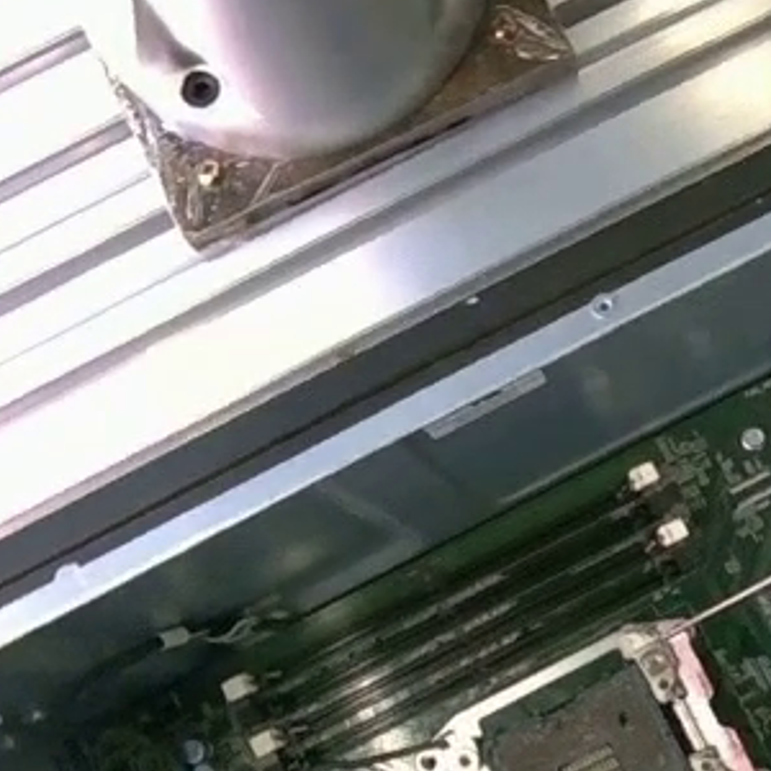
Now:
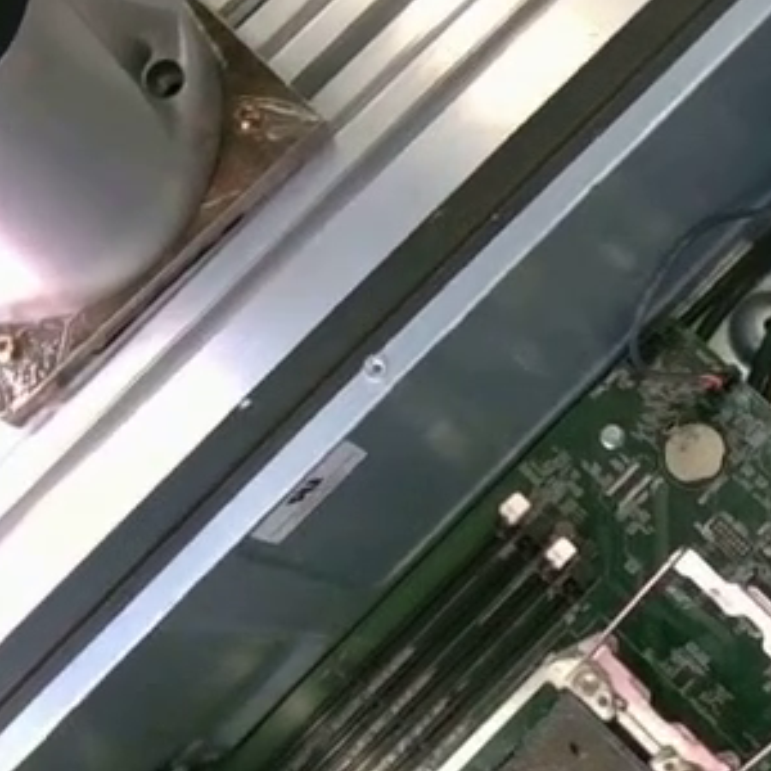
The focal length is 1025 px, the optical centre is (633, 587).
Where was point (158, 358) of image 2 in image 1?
[344, 227]
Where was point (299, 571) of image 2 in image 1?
[435, 471]
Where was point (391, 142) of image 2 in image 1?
[629, 94]
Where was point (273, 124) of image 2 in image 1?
[524, 42]
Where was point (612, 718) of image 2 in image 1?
[668, 703]
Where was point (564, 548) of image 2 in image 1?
[677, 529]
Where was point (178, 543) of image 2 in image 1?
[368, 410]
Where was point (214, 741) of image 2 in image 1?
[289, 601]
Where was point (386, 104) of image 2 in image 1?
[631, 58]
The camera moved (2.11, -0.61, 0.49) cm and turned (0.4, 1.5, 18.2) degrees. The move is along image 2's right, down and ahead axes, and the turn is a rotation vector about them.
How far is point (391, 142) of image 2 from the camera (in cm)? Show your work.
Match in image 1: (629, 94)
Lens distortion: small
Without the rotation = (629, 94) rotated by (-0.4, -1.5, -18.2) degrees = (450, 132)
Disparity in x = 450 - 391 = 59 px
Pixels from centre = 450 - 633 = -183 px
Depth = (focal length * move right - pixels from centre * move ahead) / disparity = (1025 * 2.11 - (-183) * 0.49) / 59 = (2162.75 - (-89.67)) / 59 = 2252.42 / 59 = 38.2 cm
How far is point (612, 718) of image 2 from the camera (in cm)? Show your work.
Match in image 1: (668, 703)
Lens distortion: small
Without the rotation = (668, 703) rotated by (-0.4, -1.5, -18.2) degrees = (677, 698)
Disparity in x = 677 - 612 = 65 px
Pixels from centre = 677 - 633 = 44 px
Depth = (focal length * move right - pixels from centre * move ahead) / disparity = (1025 * 2.11 - 44 * 0.49) / 65 = (2162.75 - 21.56) / 65 = 2141.19 / 65 = 32.9 cm
